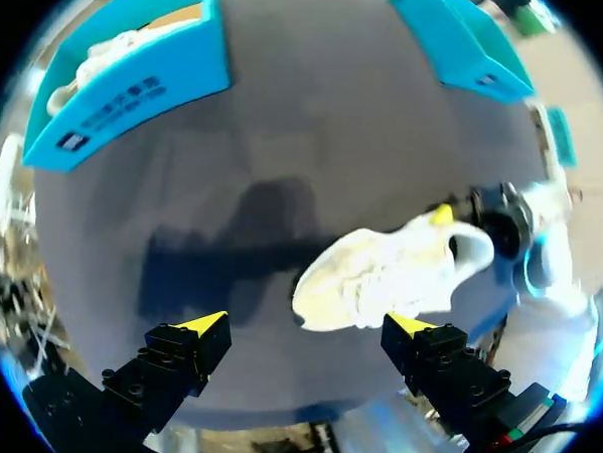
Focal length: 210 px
- camera range to the sneaker located at [385, 276]: 21 centimeters
- distance pixel [266, 284] to the sneaker located at [385, 276]: 16 centimeters
- depth of pixel [266, 284]: 28 centimeters
- pixel [314, 144] camera depth: 28 centimeters
- line length pixel [374, 96] to pixel [277, 172]: 20 centimeters
- pixel [374, 96] distance from viewpoint: 28 centimeters
- pixel [314, 144] to pixel [292, 198] straight line: 8 centimeters
